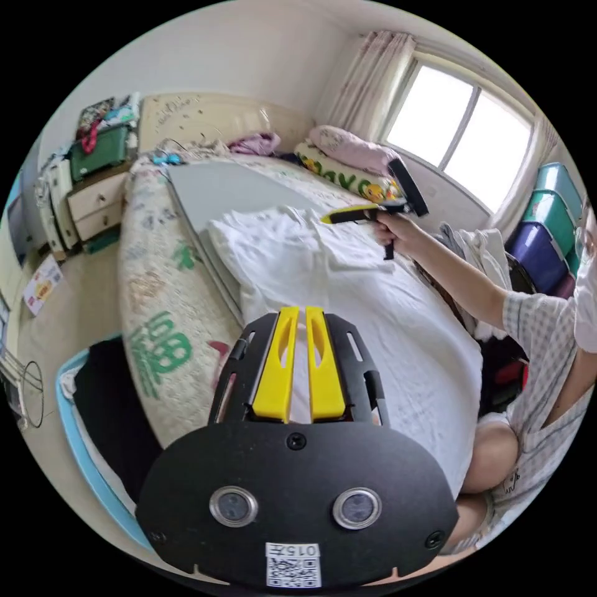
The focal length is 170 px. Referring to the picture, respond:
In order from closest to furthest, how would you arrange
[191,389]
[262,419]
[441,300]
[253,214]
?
1. [262,419]
2. [191,389]
3. [253,214]
4. [441,300]

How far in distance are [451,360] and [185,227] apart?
645 millimetres

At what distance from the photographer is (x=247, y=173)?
69.3cm

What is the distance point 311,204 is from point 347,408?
2.138ft

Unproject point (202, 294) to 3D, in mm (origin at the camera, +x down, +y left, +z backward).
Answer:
(-13, 147, -238)

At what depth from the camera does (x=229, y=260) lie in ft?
0.877

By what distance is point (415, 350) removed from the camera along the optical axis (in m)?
0.258

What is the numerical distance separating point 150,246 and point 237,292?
249mm

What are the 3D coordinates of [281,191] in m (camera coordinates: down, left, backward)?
(-0.432, 0.074, -0.591)

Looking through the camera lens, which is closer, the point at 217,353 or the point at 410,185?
the point at 217,353

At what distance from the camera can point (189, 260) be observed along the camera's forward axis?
272 millimetres

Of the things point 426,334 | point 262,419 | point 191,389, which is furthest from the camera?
point 426,334

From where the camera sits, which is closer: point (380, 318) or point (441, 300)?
point (380, 318)

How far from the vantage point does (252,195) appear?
1.608 ft

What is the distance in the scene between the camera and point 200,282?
0.250 metres

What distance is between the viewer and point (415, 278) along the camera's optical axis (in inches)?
17.42

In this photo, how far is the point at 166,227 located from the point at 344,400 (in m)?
0.476

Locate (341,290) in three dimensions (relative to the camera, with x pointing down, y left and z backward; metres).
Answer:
(-0.023, -0.072, -0.298)

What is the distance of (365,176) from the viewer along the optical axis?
39.69 inches

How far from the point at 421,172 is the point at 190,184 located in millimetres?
1826

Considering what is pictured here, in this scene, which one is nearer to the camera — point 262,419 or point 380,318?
point 262,419

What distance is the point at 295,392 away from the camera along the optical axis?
0.572ft

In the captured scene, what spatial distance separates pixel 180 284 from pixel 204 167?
0.872 m
